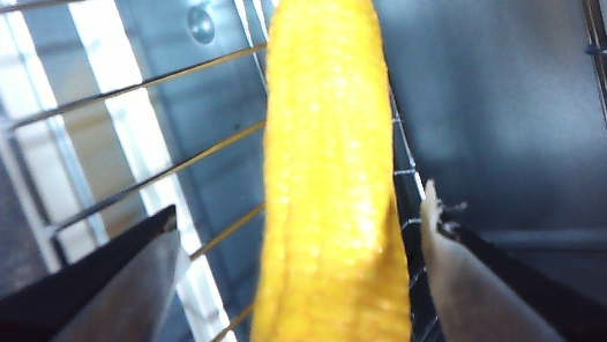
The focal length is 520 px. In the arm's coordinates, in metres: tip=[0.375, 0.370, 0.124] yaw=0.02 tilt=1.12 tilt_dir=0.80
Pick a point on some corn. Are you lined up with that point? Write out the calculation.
Corn: at (331, 190)
Spot straight below the gripper: (296, 219)
Gap right in the picture ~ 0.006 m
Gap up in the picture ~ 0.008 m
Picture right, in the arm's axes = (cos(yaw), sin(yaw)) = (cos(0.02), sin(0.02)) = (1.000, 0.020)
Picture up, in the arm's axes = (-sin(yaw), cos(yaw)) = (-0.020, 1.000)
Move = gap right * picture right + gap up * picture up = 0.006 * (1.000, 0.020) + 0.008 * (-0.020, 1.000) = (0.006, 0.008) m
Goal = tip + move = (0.375, 0.370) + (0.006, 0.008) = (0.381, 0.378) m
Distance to move = sqrt(0.006**2 + 0.008**2) = 0.010 m
Lined up (within 0.02 m)? 0.010 < 0.02, so yes
